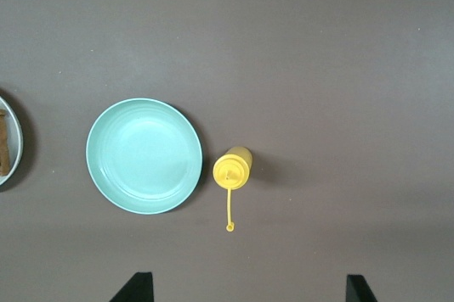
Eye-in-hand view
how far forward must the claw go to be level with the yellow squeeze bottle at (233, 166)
About 264 mm
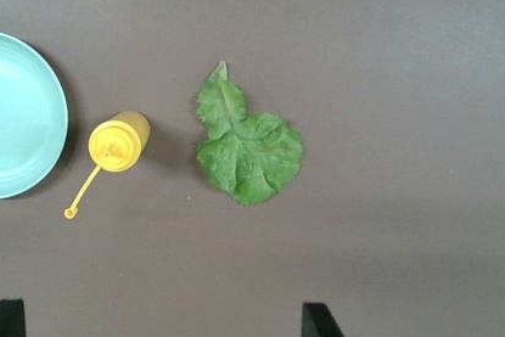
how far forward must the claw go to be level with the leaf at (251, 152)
About 400 mm
